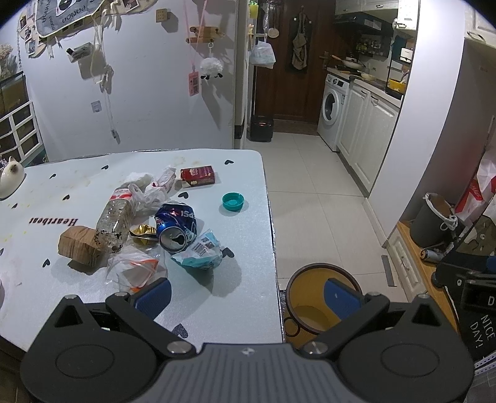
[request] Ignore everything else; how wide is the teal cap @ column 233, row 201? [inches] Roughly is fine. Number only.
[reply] 2
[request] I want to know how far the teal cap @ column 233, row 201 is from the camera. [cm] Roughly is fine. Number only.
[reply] 54
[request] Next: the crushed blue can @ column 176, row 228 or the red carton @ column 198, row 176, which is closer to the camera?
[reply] crushed blue can
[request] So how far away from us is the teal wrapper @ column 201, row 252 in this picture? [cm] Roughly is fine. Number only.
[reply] 37
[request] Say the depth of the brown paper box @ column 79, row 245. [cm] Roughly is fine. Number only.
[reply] 37
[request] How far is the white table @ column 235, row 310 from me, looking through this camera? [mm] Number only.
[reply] 361
